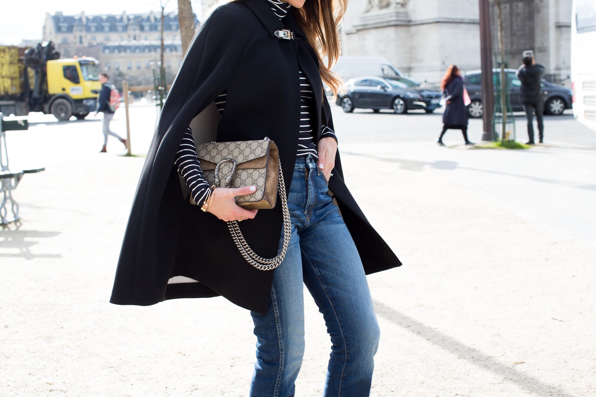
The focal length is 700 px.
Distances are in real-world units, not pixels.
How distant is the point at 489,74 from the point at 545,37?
2387cm

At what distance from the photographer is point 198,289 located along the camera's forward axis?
216 cm

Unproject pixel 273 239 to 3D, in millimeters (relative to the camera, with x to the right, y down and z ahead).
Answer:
(-70, 118, 2002)

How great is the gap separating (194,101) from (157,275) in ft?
1.65

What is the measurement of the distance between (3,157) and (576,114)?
9.20 meters

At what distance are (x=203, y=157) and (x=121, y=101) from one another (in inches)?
2057

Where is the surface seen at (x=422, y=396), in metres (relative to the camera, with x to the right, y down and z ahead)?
(0.52, 0.82, 2.91)

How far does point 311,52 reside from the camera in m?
2.28

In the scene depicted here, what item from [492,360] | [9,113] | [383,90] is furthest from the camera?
[9,113]

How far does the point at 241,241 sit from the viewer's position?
78.6 inches

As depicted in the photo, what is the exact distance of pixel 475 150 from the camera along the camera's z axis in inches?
491

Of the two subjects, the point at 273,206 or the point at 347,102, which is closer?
the point at 273,206

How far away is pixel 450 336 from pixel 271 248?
1.91m

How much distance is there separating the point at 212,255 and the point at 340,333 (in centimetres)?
44

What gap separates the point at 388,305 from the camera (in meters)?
4.16

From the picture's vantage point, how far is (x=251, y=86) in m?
2.02

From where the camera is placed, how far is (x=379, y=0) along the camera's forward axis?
106ft

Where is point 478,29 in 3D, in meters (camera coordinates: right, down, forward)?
(8.67, -8.11, 33.59)

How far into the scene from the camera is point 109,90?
15930 millimetres

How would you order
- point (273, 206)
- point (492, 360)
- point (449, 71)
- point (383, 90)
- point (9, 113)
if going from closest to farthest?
point (273, 206) → point (492, 360) → point (449, 71) → point (383, 90) → point (9, 113)

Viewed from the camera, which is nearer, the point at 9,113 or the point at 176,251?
the point at 176,251

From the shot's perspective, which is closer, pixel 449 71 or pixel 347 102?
pixel 449 71

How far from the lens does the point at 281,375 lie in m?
2.05
